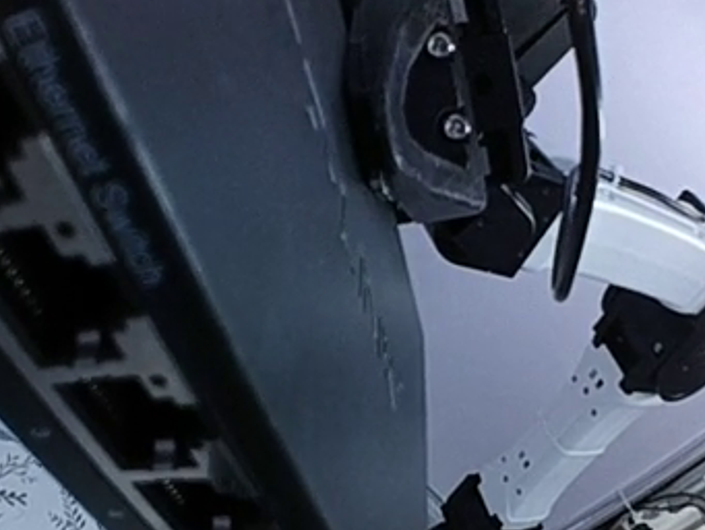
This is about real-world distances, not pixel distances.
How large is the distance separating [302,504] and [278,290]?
0.82 inches

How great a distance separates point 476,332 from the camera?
822 mm

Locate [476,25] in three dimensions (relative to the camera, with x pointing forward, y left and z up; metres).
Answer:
(0.194, -0.036, 0.069)

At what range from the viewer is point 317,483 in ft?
0.22

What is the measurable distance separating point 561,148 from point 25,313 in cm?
76.3

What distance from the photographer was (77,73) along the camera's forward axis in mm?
34

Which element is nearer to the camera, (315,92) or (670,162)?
(315,92)

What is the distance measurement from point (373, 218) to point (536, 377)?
29.94 inches

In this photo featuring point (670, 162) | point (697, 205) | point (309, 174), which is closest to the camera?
point (309, 174)

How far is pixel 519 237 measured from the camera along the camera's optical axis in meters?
0.31

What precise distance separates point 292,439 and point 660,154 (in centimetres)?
78.2

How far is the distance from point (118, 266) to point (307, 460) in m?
0.03

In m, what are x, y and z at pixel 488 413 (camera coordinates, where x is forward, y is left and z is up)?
(0.858, -0.172, -0.183)

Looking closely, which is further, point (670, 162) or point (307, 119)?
point (670, 162)

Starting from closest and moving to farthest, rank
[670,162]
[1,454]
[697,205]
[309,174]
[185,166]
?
[185,166], [309,174], [1,454], [697,205], [670,162]

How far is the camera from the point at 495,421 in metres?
0.86

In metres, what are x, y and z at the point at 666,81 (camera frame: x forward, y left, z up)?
(0.718, -0.350, 0.206)

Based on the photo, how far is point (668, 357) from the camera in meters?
0.45

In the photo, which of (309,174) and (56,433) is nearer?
(56,433)

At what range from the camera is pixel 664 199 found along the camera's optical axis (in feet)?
1.31

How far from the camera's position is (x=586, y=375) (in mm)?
524

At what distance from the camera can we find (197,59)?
0.163 feet

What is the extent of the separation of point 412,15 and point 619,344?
407 mm
